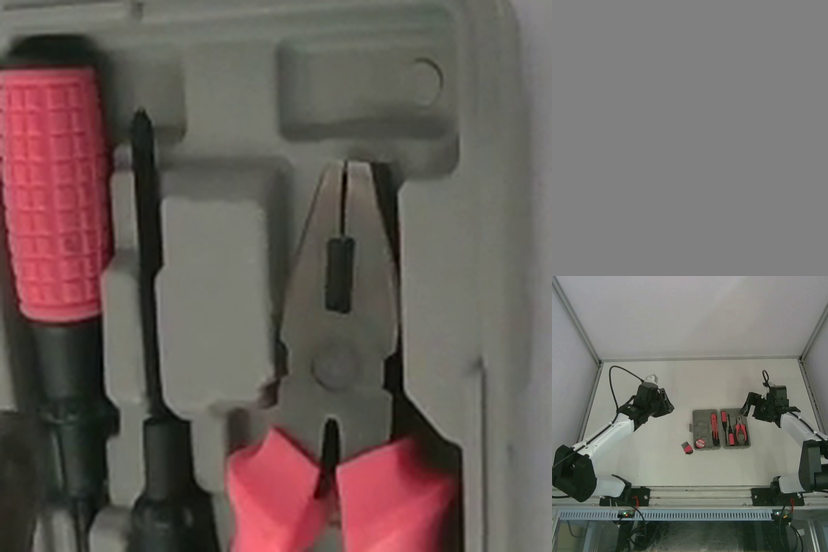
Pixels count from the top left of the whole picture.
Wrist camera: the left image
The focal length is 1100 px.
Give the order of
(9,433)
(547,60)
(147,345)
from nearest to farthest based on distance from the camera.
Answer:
(9,433) → (547,60) → (147,345)

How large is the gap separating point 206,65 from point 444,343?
2.93 inches

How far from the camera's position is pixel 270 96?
217mm

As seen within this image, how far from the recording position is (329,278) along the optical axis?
0.675 feet

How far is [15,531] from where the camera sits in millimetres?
139

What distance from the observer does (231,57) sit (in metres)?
0.219

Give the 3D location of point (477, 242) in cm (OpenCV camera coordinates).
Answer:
(3.5, -0.6, 19.0)

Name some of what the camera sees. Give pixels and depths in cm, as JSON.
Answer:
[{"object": "pliers", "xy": [410, 531], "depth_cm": 19.9}]

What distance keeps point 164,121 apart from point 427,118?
0.188 ft

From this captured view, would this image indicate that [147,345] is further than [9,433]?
Yes

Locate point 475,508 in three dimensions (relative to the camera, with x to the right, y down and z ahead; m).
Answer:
(0.036, 0.042, 0.195)

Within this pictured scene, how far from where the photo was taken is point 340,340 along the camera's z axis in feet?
0.679

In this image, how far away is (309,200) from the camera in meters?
0.216

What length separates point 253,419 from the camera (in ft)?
0.760

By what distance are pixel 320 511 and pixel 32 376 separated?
0.077m

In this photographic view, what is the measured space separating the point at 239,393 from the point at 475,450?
0.052m

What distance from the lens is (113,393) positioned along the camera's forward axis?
0.790ft
